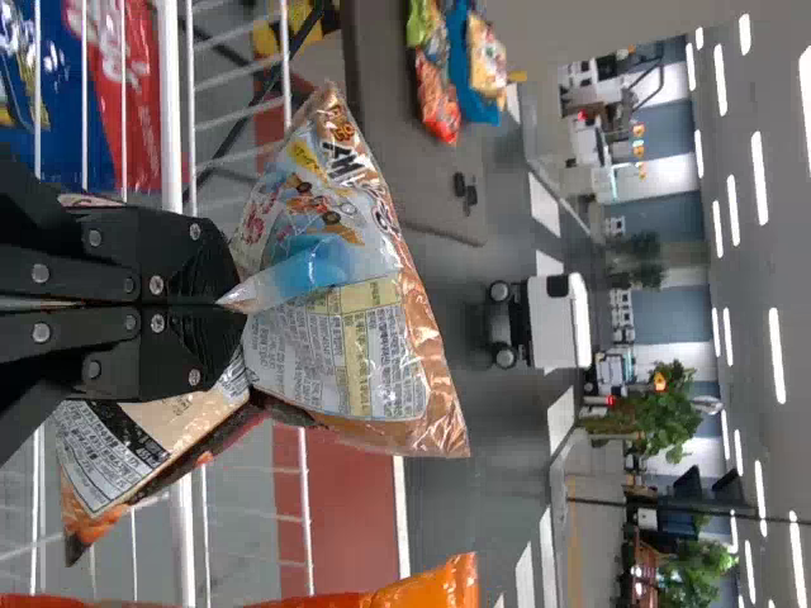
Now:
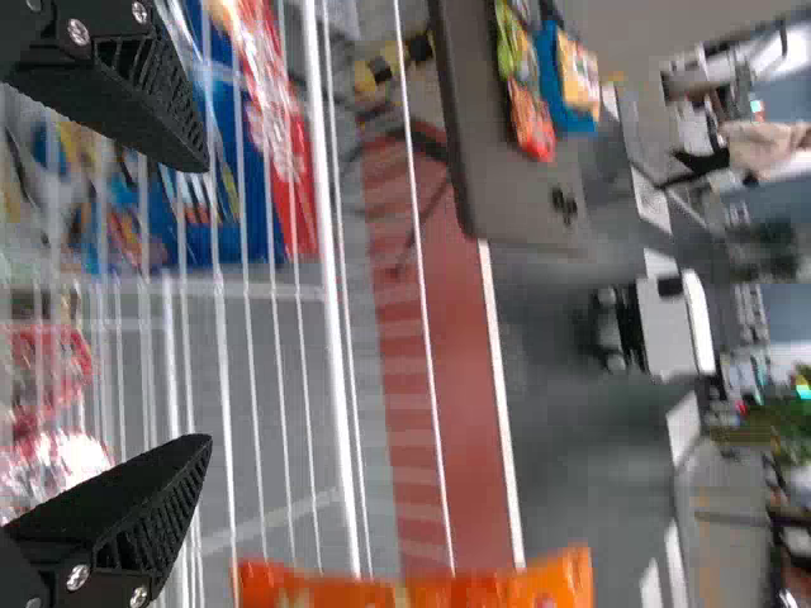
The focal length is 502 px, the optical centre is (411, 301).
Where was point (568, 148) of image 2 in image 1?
[472, 139]
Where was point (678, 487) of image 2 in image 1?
[553, 473]
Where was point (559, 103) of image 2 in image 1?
[466, 88]
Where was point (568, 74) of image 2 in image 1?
[476, 58]
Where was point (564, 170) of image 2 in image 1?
[467, 158]
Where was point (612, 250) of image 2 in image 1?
[507, 248]
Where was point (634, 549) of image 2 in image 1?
[511, 534]
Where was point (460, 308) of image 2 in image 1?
hidden
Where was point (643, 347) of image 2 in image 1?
[530, 343]
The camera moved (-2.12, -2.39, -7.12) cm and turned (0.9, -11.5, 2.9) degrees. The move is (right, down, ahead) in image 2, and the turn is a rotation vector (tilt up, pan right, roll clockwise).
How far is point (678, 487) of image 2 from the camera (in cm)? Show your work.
Same point in image 1: (553, 473)
Lens distortion: small
Without the rotation = (553, 473) rotated by (-0.9, 11.5, -2.9) degrees = (681, 486)
Shift in x = 681 − 678 = 3 px, too small to triangulate
Depth ≈ 458.6 cm
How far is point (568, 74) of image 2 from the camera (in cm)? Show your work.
Same point in image 1: (476, 58)
Lens distortion: small
Without the rotation = (476, 58) rotated by (-0.9, 11.5, -2.9) degrees = (569, 51)
Shift in y = 51 − 74 = -23 px
Pixels from centre = 51 − 301 = -250 px
Depth = (focal length × move down − pixels from centre × move ahead) / shift = (502 × (-2.39) − (-250) × (-7.12)) / (-23) = (-1199.78 − 1780) / (-23) = -2979.78 / (-23) = 129.6 cm
